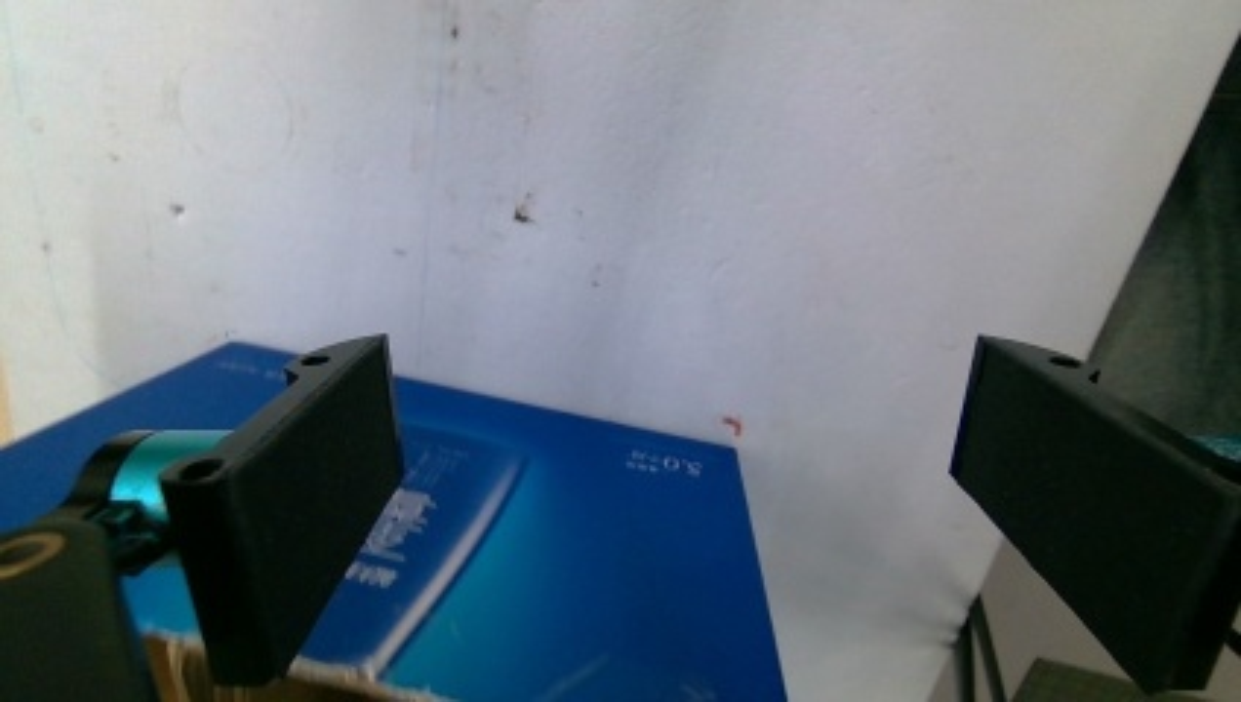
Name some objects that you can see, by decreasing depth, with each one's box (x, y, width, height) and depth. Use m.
dark grey fabric: [1092, 50, 149, 386], 0.366 m
blue cardboard box: [0, 342, 784, 360], 0.203 m

